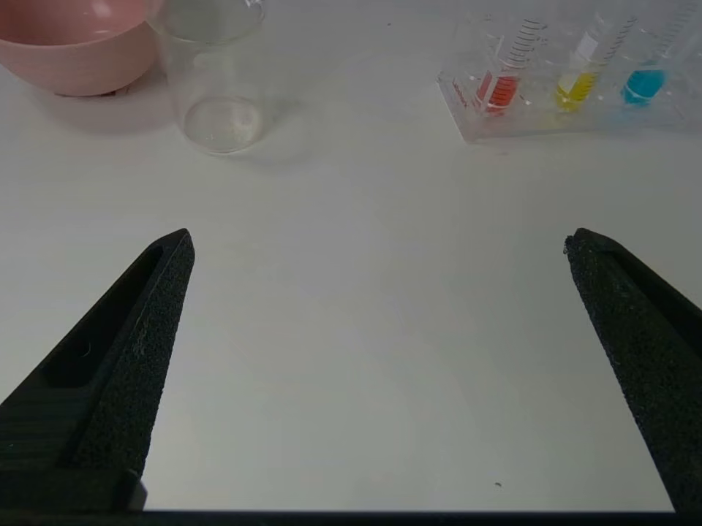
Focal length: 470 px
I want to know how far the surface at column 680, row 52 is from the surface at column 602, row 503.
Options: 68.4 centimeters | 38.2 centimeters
38.2 centimeters
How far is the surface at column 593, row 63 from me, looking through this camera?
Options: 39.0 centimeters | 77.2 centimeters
39.0 centimeters
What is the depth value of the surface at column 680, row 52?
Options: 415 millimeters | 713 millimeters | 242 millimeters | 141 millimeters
415 millimeters
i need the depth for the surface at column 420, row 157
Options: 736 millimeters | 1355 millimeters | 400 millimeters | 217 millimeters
400 millimeters
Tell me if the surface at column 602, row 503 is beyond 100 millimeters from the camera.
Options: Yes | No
Yes
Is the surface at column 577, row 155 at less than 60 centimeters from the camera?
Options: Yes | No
Yes
